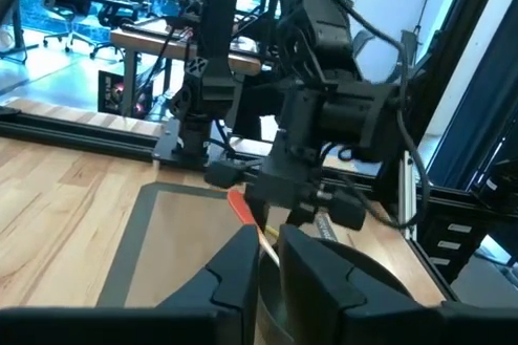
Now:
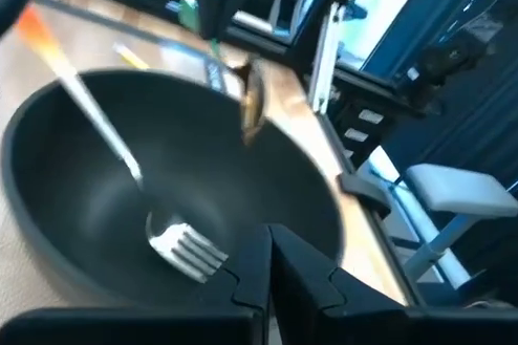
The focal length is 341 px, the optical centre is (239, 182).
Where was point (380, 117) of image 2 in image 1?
[468, 228]
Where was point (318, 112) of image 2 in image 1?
[410, 239]
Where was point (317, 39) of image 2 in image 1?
[397, 178]
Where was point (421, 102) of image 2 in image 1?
[508, 207]
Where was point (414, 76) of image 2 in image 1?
[493, 186]
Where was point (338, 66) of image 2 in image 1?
[418, 190]
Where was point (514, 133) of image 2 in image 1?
out of view
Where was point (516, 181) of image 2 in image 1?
out of view
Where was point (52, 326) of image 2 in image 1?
on the gripper
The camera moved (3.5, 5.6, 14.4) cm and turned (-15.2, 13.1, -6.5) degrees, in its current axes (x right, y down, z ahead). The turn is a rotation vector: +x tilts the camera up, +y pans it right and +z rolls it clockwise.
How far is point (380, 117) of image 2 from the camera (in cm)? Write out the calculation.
Same point in image 1: (468, 228)
Lens distortion: small
With the camera's turn undone = (468, 228) rotated by (15.2, -13.1, 6.5) degrees = (366, 155)
Parallax in y = 155 − 117 = 38 px
Pixels from centre = 155 − 182 = -27 px
Depth = (focal length × move down − pixels from centre × move ahead) / parallax = (341 × 5.6 − (-27) × 14.4) / 38 = (1909.6 − (-388.8)) / 38 = 2298.4 / 38 = 60.5 cm
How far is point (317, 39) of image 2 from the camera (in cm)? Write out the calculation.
Same point in image 1: (397, 178)
Lens distortion: small
With the camera's turn undone = (397, 178) rotated by (15.2, -13.1, 6.5) degrees = (318, 102)
Parallax in y = 102 − 39 = 63 px
Pixels from centre = 102 − 182 = -80 px
Depth = (focal length × move down − pixels from centre × move ahead) / parallax = (341 × 5.6 − (-80) × 14.4) / 63 = (1909.6 − (-1152)) / 63 = 3061.6 / 63 = 48.6 cm
